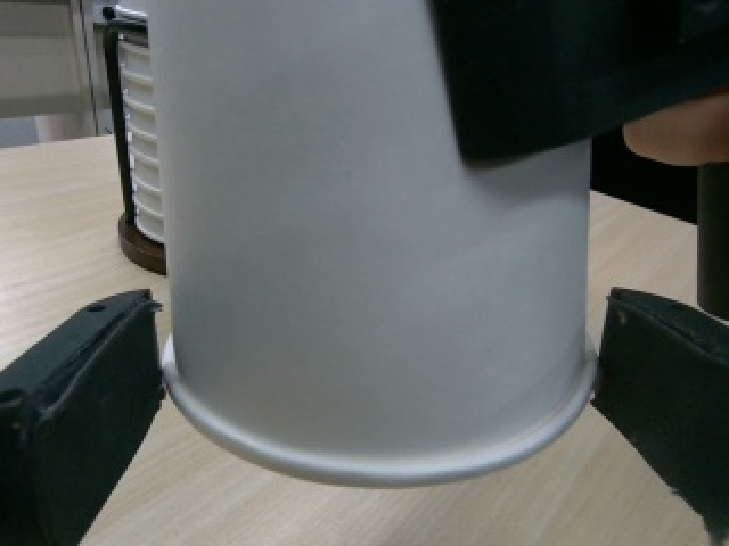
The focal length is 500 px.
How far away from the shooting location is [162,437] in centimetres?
18.3

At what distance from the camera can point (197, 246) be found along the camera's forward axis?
63 millimetres

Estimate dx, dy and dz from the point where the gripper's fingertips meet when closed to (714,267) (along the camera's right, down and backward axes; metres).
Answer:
(0.094, -0.009, -0.029)

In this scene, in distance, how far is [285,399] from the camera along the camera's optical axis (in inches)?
2.43

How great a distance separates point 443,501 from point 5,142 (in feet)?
6.42

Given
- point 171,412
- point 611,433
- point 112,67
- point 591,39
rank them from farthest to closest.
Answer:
point 112,67 → point 611,433 → point 171,412 → point 591,39

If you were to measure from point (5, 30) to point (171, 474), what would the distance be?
1606 millimetres

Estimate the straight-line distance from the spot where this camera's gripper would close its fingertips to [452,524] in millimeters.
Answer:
101

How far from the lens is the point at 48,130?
1673 millimetres

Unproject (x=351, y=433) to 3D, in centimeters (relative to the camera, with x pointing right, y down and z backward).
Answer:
(-0.2, 2.1, -6.5)

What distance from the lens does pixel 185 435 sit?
0.610 feet

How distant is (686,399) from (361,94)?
0.201ft

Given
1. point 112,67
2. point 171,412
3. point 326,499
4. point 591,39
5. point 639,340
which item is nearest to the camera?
point 591,39

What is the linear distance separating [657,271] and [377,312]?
0.37m

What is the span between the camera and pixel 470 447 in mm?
70

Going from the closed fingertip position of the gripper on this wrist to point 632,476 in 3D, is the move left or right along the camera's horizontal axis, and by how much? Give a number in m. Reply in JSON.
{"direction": "right", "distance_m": 0.102}

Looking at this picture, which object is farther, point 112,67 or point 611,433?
point 112,67

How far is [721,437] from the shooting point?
0.07 meters

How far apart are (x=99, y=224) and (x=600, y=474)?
0.31 meters

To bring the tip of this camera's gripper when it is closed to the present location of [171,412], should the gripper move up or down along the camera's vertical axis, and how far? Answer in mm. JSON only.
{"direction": "down", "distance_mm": 49}

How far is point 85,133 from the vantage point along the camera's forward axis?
1.58m

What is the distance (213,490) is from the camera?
6.62 inches

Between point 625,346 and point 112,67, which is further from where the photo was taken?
point 112,67

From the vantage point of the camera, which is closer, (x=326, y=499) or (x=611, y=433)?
(x=326, y=499)

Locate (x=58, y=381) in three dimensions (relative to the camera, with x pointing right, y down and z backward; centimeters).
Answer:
(-3.9, 1.4, -6.1)

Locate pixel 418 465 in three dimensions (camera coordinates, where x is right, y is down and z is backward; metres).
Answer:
(0.007, 0.026, -0.068)

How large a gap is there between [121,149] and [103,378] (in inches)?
9.46
